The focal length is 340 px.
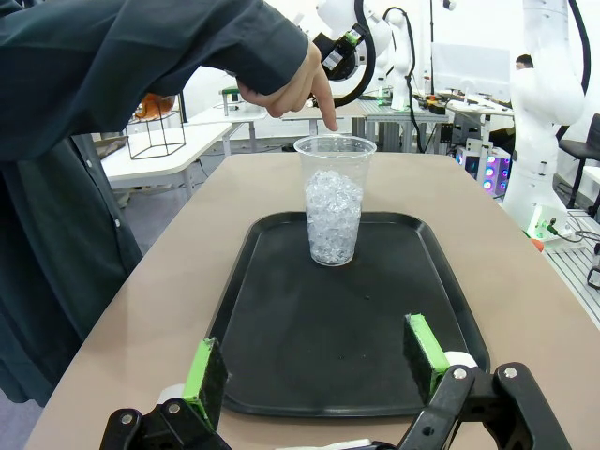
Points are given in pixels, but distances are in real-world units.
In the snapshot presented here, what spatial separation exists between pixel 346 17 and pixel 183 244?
537 millimetres

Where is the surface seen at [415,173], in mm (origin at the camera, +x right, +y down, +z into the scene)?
(250, -123, 703)

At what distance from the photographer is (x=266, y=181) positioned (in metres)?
0.688

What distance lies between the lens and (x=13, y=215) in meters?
0.292

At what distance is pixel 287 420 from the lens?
0.245 m

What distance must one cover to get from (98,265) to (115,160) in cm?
69.2

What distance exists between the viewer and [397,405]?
0.822 feet

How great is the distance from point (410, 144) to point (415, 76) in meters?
0.792

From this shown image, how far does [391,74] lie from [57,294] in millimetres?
2346

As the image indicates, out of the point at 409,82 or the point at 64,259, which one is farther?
the point at 409,82

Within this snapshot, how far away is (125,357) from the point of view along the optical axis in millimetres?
302

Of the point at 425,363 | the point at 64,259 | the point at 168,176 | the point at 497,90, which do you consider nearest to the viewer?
the point at 425,363

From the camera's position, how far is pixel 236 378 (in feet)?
0.933

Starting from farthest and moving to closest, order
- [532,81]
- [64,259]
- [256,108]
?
[256,108], [532,81], [64,259]

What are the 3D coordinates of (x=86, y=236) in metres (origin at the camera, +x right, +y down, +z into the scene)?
(-0.288, 0.008, 0.396)

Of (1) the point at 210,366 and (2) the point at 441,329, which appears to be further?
(2) the point at 441,329

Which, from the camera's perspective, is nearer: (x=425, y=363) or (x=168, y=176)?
(x=425, y=363)

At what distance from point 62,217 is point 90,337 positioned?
0.152 m

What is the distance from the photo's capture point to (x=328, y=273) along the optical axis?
1.362 ft

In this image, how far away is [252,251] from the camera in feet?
1.519

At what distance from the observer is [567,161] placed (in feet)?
8.401

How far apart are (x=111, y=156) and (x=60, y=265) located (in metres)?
0.827

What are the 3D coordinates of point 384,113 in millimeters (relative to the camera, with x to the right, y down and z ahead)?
(545, -756, 2073)
